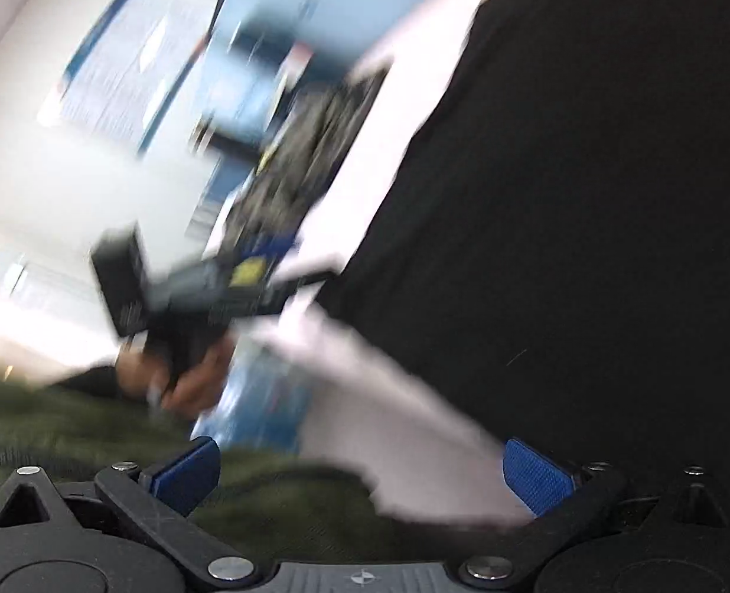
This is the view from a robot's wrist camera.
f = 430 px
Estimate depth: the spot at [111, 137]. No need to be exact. Roughly 230 centimeters
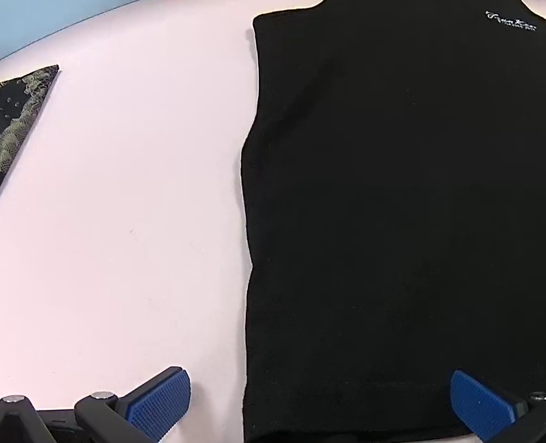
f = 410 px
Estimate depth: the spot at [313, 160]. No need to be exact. Roughly 23 centimeters
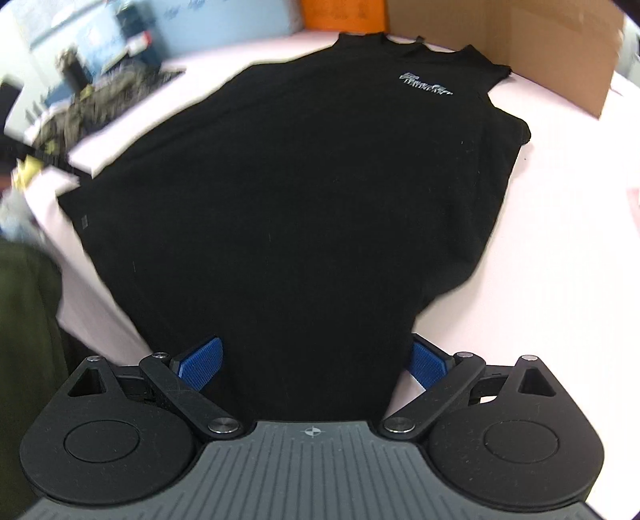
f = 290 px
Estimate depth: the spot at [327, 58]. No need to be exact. Roughly 34 centimeters
